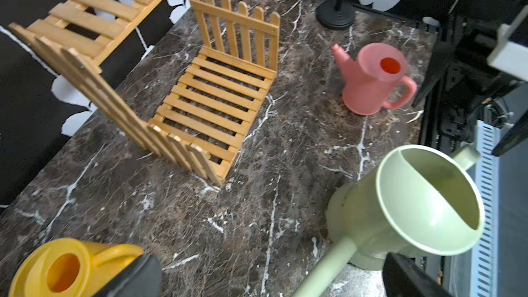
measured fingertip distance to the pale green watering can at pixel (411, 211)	208 mm
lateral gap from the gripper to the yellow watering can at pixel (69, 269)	279 mm to the left
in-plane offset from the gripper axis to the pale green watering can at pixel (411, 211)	146 mm to the right, 90 mm down
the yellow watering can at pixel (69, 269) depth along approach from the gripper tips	146 mm
